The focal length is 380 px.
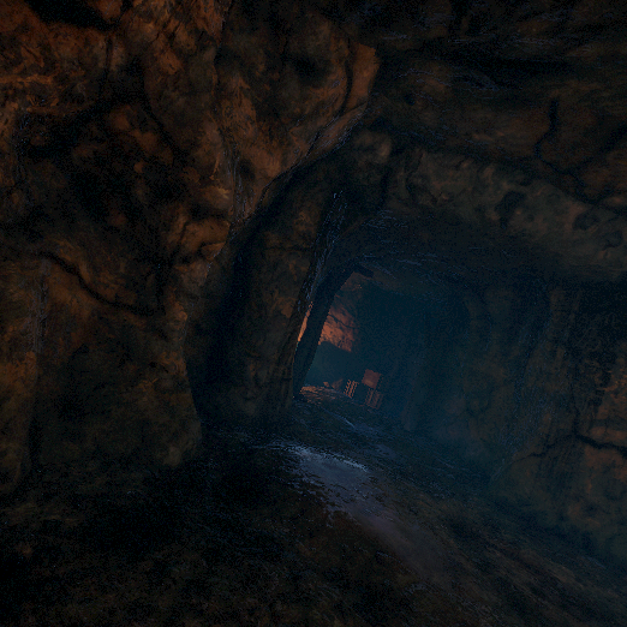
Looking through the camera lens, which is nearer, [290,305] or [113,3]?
[113,3]

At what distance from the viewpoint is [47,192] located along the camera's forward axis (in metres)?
3.40

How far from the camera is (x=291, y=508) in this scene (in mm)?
3623

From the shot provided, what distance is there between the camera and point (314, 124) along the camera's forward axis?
16.3ft

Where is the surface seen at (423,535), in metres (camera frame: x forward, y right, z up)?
(4.30, 1.20, -2.45)

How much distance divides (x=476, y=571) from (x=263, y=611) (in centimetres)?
273

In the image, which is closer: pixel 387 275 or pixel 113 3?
pixel 113 3

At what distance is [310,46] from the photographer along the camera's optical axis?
4044 mm

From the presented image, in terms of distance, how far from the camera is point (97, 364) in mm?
3563

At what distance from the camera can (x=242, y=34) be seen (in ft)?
12.9

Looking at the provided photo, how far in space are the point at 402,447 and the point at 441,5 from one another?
793 centimetres

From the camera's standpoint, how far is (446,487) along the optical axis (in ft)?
23.0

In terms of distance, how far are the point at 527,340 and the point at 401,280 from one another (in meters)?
4.35

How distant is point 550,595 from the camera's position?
4.16 m

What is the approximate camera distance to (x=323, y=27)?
13.0 feet

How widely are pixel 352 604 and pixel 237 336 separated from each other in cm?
407

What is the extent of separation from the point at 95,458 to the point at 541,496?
7.01m

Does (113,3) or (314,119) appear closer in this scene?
(113,3)

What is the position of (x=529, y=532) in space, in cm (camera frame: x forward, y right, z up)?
(611, 329, -338)

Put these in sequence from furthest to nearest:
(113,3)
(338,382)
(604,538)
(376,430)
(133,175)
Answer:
(338,382) → (376,430) → (604,538) → (133,175) → (113,3)

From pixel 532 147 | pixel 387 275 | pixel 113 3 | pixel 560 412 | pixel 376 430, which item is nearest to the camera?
pixel 113 3

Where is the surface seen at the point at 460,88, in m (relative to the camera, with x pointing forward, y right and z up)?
(4.80, 1.75, 2.70)

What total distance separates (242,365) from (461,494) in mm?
4474
